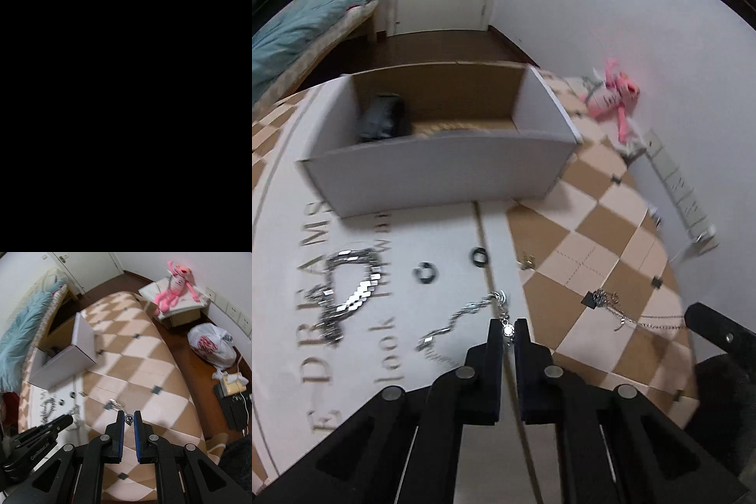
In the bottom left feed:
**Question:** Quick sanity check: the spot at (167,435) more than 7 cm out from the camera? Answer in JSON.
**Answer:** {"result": true}

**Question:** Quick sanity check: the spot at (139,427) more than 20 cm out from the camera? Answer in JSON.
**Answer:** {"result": false}

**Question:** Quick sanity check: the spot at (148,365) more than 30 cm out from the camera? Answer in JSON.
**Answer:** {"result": false}

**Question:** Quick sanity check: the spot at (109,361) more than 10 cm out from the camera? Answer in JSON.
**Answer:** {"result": true}

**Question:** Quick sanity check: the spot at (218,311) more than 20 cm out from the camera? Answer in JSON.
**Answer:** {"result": true}

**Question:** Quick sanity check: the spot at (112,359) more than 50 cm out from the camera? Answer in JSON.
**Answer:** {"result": false}

